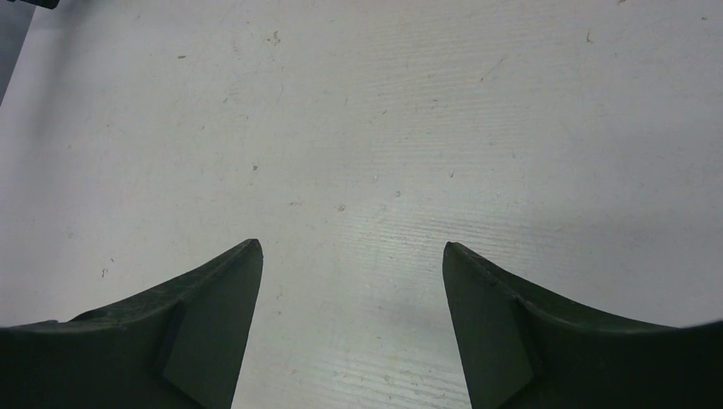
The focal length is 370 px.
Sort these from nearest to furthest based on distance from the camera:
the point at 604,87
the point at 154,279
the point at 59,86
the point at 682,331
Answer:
the point at 682,331
the point at 604,87
the point at 154,279
the point at 59,86

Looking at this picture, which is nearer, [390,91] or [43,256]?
[390,91]

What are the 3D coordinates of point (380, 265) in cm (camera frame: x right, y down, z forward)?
(1.5, 4.1, 24.6)

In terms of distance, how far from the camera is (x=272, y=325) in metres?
0.269

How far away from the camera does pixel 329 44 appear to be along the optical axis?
0.312 meters

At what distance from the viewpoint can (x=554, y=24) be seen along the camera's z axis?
0.236 m

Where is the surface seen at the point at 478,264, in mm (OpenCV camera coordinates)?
(37, 18, 113)

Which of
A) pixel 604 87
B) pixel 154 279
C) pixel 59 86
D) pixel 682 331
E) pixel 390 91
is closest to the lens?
pixel 682 331

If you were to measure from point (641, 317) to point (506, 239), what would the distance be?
0.073 metres

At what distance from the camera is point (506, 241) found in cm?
21.7

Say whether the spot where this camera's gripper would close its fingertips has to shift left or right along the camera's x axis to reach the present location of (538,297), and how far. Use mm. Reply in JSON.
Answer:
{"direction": "right", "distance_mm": 46}

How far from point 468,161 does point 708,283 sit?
0.133m

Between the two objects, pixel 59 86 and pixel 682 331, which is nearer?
pixel 682 331

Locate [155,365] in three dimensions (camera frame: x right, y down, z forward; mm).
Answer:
(-40, 32, 71)

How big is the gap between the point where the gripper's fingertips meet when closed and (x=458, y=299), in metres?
0.046

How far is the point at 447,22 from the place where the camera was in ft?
0.884

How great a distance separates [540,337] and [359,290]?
18.3 cm

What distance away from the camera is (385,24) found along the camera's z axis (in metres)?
0.293

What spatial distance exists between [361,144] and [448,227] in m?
0.090

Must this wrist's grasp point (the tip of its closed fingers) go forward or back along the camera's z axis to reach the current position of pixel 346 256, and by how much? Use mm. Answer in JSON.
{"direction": "forward", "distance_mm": 108}

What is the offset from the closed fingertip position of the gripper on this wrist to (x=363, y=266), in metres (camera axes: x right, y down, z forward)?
(0.006, 0.024, 0.101)

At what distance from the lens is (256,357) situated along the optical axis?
0.269 m

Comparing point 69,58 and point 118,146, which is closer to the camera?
point 118,146

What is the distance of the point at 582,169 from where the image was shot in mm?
209

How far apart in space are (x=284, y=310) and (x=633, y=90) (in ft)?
0.855

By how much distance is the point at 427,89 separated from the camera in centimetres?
26.3

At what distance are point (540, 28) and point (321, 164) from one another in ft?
0.576
